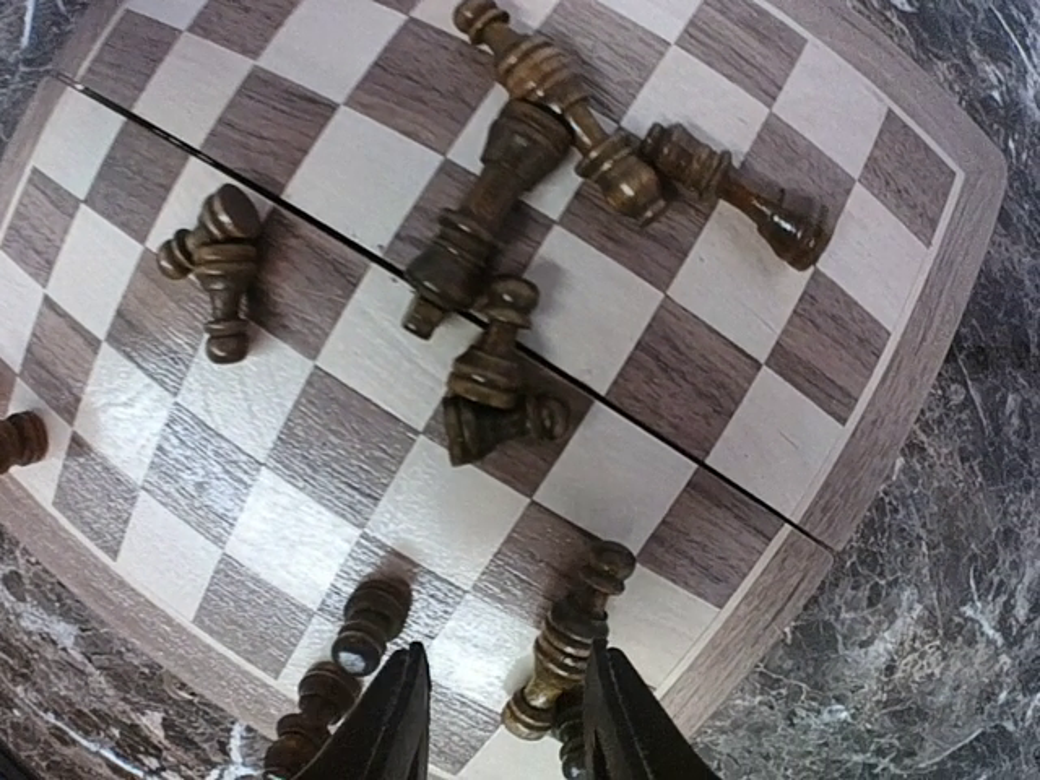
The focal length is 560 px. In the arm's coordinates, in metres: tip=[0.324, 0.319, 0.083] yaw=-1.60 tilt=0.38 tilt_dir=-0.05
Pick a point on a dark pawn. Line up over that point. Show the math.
Dark pawn: at (377, 608)
Going straight down, the gripper lands at: (505, 587)
Gap right in the picture ≈ -0.031 m
Gap up in the picture ≈ -0.003 m
Picture right, in the arm's axes = (cos(yaw), sin(yaw)) = (cos(-1.60), sin(-1.60)) = (-0.029, -1.000)
Picture up, in the arm's axes = (-sin(yaw), cos(yaw)) = (1.000, -0.029)
Move = gap right × picture right + gap up × picture up = -0.031 × (-0.029, -1.000) + (-0.003) × (1.000, -0.029) = (-0.002, 0.031) m
New position = tip + move = (0.324, 0.319) + (-0.002, 0.031) = (0.322, 0.350) m
Distance to move = √((-0.002)² + 0.031²) = 0.031 m
Already lined up (within 0.02 m)? 0.031 ≥ 0.02, so no
